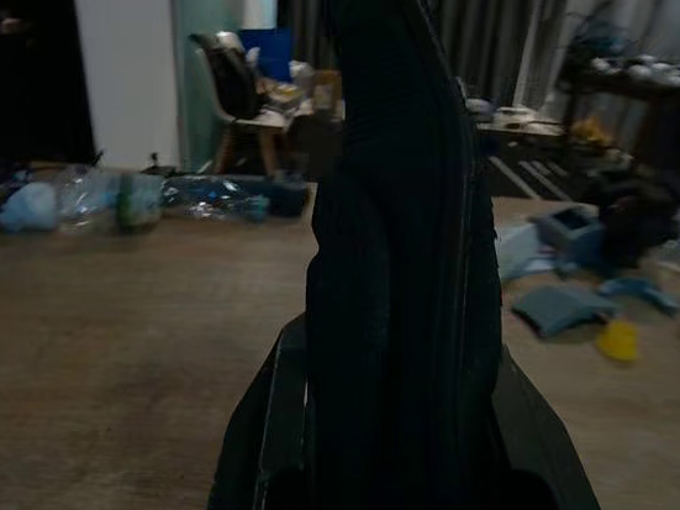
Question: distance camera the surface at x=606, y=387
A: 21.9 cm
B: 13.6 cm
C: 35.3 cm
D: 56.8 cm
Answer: C

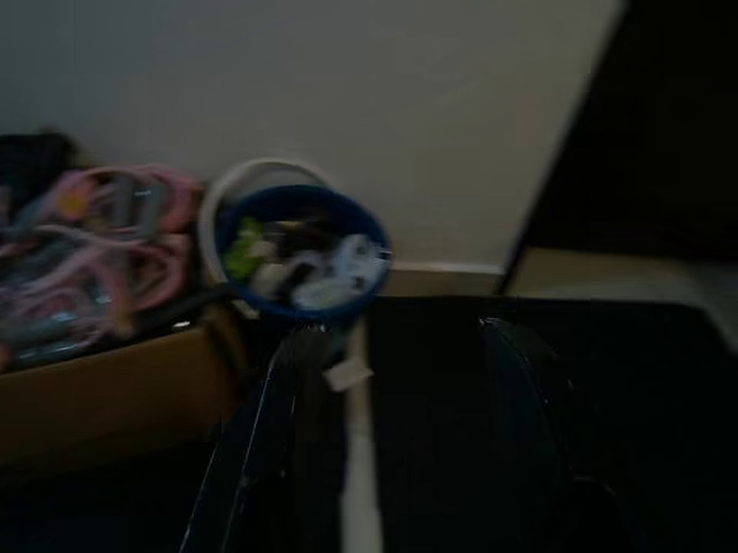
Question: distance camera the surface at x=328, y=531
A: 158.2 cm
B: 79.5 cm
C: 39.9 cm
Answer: B

